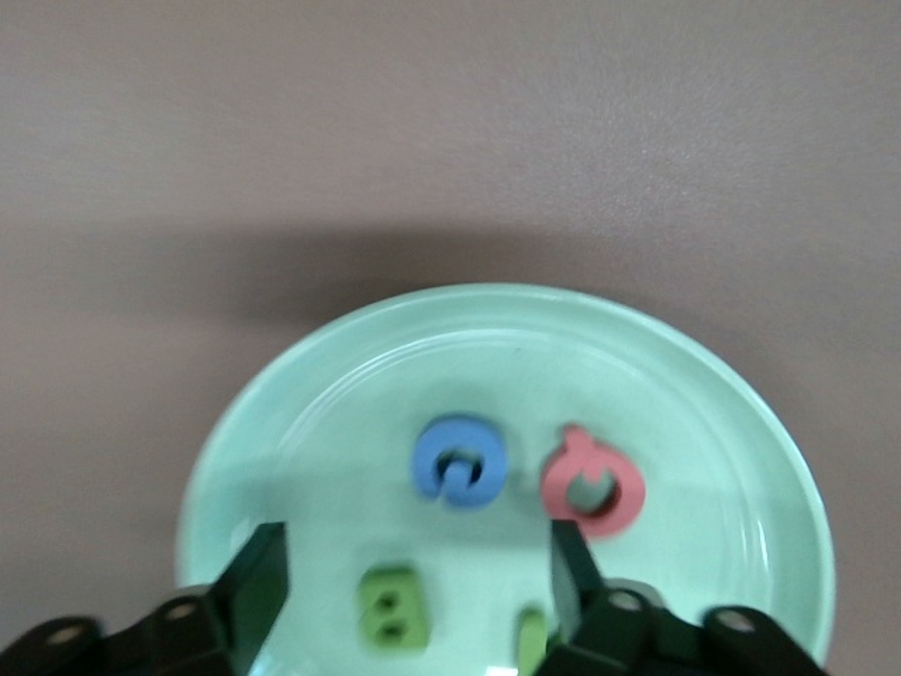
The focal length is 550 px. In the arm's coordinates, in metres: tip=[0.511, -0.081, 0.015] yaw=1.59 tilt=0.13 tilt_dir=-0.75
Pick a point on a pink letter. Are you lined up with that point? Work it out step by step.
Pink letter: at (596, 482)
Spot straight below the gripper: (427, 501)
Gap right in the image ≈ 0.055 m
Gap up in the image ≈ 0.010 m
Image right, in the arm's axes = (cos(yaw), sin(yaw)) = (cos(1.59), sin(1.59)) = (-0.019, 1.000)
Image up, in the arm's axes = (-sin(yaw), cos(yaw)) = (-1.000, -0.019)
Move = gap right · image right + gap up · image up = 0.055 · (-0.019, 1.000) + 0.010 · (-1.000, -0.019) = (-0.011, 0.055) m
Target = tip + move = (0.511, -0.081) + (-0.011, 0.055) = (0.500, -0.026) m
Distance to move = √((-0.011)² + 0.055²) = 0.056 m
Lined up (within 0.02 m)? 0.056 ≥ 0.02, so no
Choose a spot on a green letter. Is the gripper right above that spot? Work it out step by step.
Green letter: at (392, 607)
Spot straight below the gripper: (427, 501)
Gap right in the image ≈ -0.013 m
Gap up in the image ≈ -0.038 m
Image right, in the arm's axes = (cos(yaw), sin(yaw)) = (cos(1.59), sin(1.59)) = (-0.019, 1.000)
Image up, in the arm's axes = (-sin(yaw), cos(yaw)) = (-1.000, -0.019)
Move = gap right · image right + gap up · image up = -0.013 · (-0.019, 1.000) + (-0.038) · (-1.000, -0.019) = (0.038, -0.012) m
Target = tip + move = (0.511, -0.081) + (0.038, -0.012) = (0.549, -0.093) m
Distance to move = √(0.038² + (-0.012)²) = 0.040 m
Lined up (within 0.02 m)? 0.040 ≥ 0.02, so no
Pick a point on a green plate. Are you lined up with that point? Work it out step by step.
Green plate: at (506, 352)
Spot straight below the gripper: (427, 501)
Gap right in the image ≈ 0.026 m
Gap up in the image ≈ 0.053 m
Image right, in the arm's axes = (cos(yaw), sin(yaw)) = (cos(1.59), sin(1.59)) = (-0.019, 1.000)
Image up, in the arm's axes = (-sin(yaw), cos(yaw)) = (-1.000, -0.019)
Move = gap right · image right + gap up · image up = 0.026 · (-0.019, 1.000) + 0.053 · (-1.000, -0.019) = (-0.053, 0.025) m
Target = tip + move = (0.511, -0.081) + (-0.053, 0.025) = (0.458, -0.056) m
Distance to move = √((-0.053)² + 0.025²) = 0.059 m
Lined up (within 0.02 m)? 0.059 ≥ 0.02, so no
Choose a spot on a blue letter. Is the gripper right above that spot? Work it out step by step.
Blue letter: at (455, 461)
Spot straight below the gripper: (427, 501)
Gap right in the image ≈ 0.009 m
Gap up in the image ≈ 0.016 m
Image right, in the arm's axes = (cos(yaw), sin(yaw)) = (cos(1.59), sin(1.59)) = (-0.019, 1.000)
Image up, in the arm's axes = (-sin(yaw), cos(yaw)) = (-1.000, -0.019)
Move = gap right · image right + gap up · image up = 0.009 · (-0.019, 1.000) + 0.016 · (-1.000, -0.019) = (-0.016, 0.009) m
Target = tip + move = (0.511, -0.081) + (-0.016, 0.009) = (0.495, -0.072) m
Distance to move = √((-0.016)² + 0.009²) = 0.018 m
Lined up (within 0.02 m)? 0.018 < 0.02, so yes
